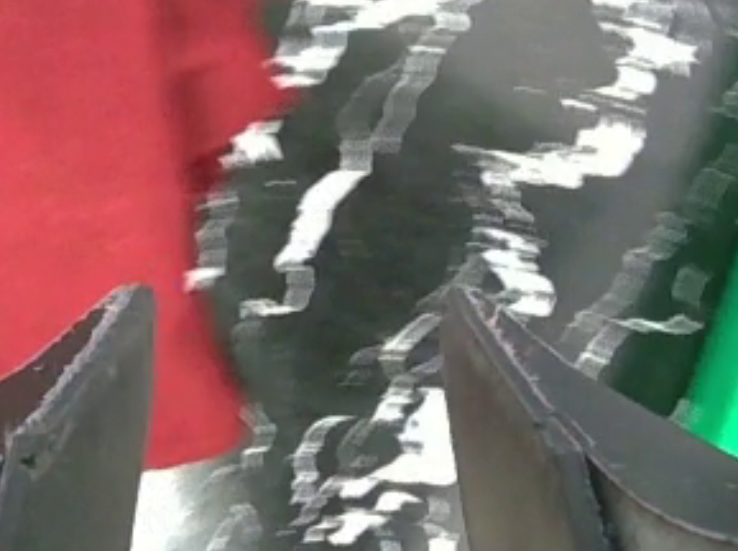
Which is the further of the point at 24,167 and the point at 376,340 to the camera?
the point at 376,340

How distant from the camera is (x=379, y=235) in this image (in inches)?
16.88

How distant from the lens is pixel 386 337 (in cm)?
43.2

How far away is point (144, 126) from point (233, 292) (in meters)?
0.079

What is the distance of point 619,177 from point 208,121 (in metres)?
0.181

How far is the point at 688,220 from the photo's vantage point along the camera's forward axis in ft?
1.476

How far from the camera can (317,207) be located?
0.424 metres

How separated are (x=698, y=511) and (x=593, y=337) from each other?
15.04 inches

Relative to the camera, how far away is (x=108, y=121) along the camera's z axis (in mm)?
393

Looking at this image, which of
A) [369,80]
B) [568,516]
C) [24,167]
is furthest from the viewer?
[369,80]

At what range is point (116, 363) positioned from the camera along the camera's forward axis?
0.393ft

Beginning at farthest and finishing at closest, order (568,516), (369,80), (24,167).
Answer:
(369,80) > (24,167) > (568,516)

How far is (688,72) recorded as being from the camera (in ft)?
1.464

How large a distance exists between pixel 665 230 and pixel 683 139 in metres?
0.042

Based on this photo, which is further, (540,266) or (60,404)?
(540,266)

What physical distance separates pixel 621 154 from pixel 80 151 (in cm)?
23.2

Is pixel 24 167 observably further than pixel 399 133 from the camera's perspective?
No

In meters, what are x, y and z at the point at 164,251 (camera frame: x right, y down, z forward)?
(-0.082, -0.010, 0.400)

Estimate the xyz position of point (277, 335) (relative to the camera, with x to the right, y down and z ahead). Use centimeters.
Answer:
(-3.9, 2.5, 42.4)

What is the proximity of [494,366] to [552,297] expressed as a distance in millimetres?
334

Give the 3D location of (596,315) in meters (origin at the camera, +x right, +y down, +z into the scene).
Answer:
(0.098, 0.016, 0.446)

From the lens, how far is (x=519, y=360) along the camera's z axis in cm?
11.5

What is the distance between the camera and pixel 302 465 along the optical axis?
429 millimetres
